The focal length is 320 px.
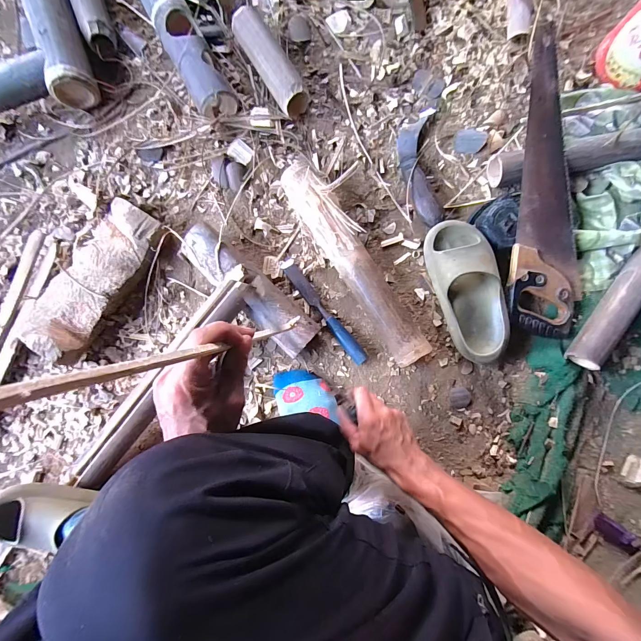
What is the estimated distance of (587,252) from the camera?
56.0 cm

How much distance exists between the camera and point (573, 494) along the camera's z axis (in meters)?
0.540

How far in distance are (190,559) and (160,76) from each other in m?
0.789

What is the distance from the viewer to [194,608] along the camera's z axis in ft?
0.470

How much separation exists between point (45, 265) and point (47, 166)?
0.194 meters

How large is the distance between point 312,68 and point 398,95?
0.571 ft

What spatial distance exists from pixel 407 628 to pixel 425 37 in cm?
86.8

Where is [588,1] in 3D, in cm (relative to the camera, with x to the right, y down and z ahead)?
(49.9, -59.0, 61.2)

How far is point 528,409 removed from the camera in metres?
0.550

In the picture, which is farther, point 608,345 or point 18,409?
point 18,409

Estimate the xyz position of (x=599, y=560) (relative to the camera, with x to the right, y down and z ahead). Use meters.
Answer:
(0.500, 0.430, 0.533)

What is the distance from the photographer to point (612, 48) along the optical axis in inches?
22.36

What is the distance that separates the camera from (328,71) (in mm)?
636

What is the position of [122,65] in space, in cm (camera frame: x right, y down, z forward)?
(-36.8, -47.4, 64.0)

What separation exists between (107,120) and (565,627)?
975 mm

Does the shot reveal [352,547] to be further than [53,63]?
No

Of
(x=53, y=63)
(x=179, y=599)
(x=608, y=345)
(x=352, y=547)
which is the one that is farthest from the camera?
(x=53, y=63)

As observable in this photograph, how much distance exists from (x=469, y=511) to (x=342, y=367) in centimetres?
30.2

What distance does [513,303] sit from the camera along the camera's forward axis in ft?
1.787

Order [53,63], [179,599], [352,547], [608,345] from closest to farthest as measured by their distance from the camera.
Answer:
1. [179,599]
2. [352,547]
3. [608,345]
4. [53,63]

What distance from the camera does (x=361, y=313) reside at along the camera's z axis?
590 mm

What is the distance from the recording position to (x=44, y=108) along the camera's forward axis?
654 mm

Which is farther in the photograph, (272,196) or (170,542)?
(272,196)
